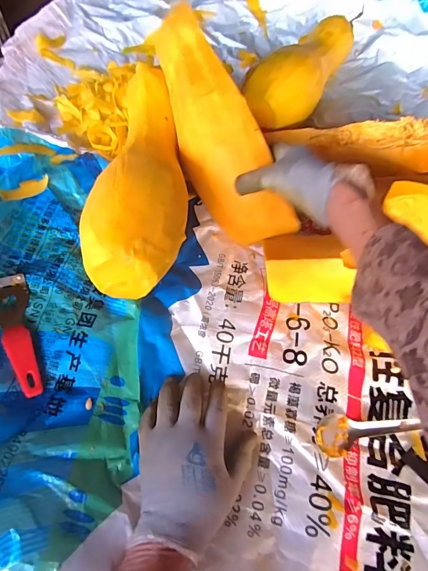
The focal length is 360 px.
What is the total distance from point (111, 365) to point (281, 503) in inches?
9.18

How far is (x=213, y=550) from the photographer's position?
34.0cm

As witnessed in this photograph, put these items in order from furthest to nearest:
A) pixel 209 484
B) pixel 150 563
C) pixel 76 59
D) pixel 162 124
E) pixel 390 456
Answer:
pixel 76 59, pixel 162 124, pixel 390 456, pixel 209 484, pixel 150 563

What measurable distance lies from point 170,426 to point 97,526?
0.114m

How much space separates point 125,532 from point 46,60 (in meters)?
0.790

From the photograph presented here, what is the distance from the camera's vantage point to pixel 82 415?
1.275ft

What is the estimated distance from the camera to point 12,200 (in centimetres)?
50.5

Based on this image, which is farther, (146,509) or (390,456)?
(390,456)

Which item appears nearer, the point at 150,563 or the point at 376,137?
the point at 150,563

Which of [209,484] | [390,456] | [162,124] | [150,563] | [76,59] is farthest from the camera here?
[76,59]

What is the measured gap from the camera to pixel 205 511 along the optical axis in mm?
337

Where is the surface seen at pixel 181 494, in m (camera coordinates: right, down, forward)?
(-0.031, 0.196, 0.335)

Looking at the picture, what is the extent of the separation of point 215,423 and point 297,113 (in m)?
0.480

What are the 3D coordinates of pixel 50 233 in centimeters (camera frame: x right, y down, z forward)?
(-22.3, -7.1, 49.2)

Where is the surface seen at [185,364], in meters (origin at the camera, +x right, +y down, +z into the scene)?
(-0.034, 0.094, 0.429)

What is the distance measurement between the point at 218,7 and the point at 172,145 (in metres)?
0.498

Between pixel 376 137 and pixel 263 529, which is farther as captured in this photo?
pixel 376 137

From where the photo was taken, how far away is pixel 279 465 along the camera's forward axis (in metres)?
0.382

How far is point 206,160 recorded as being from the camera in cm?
46.6

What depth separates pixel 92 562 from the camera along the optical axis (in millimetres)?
324

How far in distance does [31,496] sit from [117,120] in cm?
53.8

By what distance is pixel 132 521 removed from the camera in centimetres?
35.2

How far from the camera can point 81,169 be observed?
0.547 meters
